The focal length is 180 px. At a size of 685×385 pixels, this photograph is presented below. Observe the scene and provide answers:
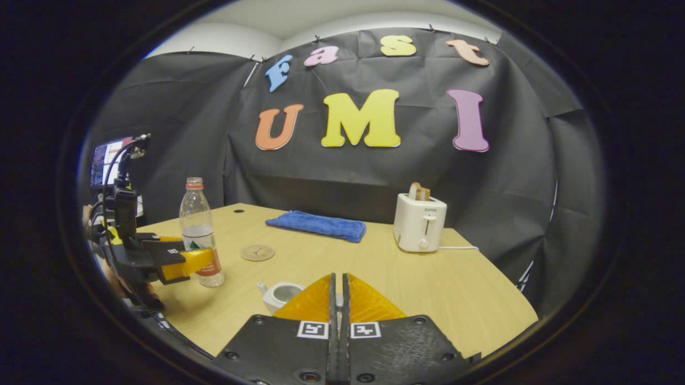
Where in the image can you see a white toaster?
(418,223)

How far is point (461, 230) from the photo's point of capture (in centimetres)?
58.6

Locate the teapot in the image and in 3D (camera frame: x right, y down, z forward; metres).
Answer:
[281, 295], at (-0.085, 0.162, 0.193)

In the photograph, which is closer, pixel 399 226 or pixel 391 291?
pixel 391 291

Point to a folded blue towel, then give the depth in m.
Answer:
(317, 224), 0.600 m

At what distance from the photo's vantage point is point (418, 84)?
57.2 cm

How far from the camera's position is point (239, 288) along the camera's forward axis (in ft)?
0.773

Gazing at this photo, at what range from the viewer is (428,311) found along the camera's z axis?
0.197 metres

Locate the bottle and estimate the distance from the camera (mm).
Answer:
(198, 238), 201 mm

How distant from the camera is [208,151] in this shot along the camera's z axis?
0.841 m

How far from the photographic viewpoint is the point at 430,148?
58.0 centimetres

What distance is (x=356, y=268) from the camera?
0.365 m

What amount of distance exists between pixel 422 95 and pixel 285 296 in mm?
843

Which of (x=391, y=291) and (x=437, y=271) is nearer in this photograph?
(x=391, y=291)

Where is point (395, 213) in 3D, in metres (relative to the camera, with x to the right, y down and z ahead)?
(0.199, 0.088, 0.626)

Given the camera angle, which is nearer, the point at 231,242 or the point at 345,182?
the point at 231,242

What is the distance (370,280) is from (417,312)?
13.4 centimetres

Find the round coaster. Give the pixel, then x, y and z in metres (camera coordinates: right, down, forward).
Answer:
[257,252], at (-0.221, 0.175, 0.390)

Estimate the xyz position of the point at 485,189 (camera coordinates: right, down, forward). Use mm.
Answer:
(549, -21, 504)

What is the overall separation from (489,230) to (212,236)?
0.861 metres

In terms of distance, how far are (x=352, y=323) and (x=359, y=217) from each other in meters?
0.687

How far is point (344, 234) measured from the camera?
54.5cm
